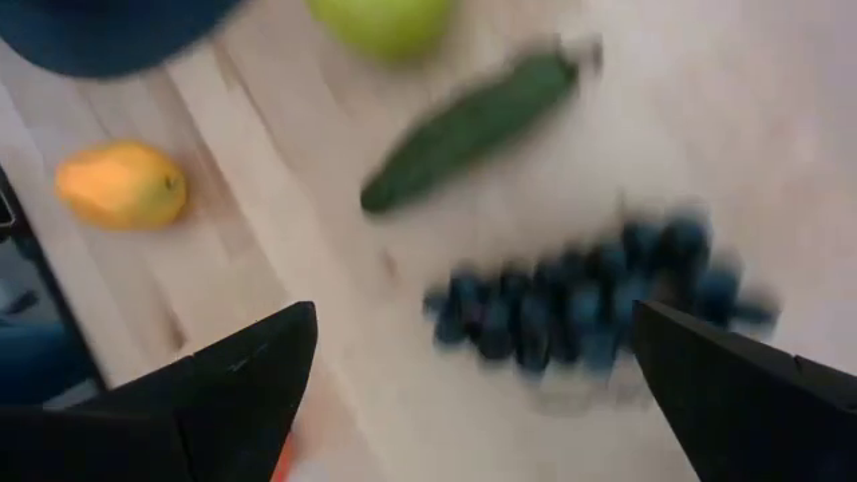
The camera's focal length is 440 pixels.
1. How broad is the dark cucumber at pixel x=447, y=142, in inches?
1.2
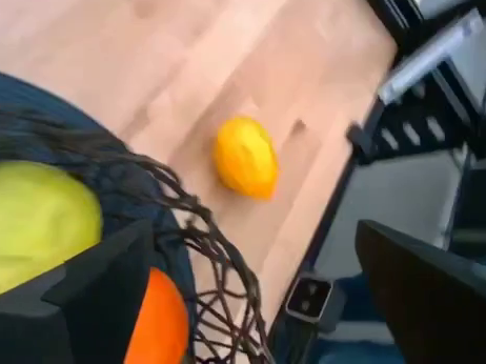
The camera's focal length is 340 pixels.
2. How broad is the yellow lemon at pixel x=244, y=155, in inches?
2.2
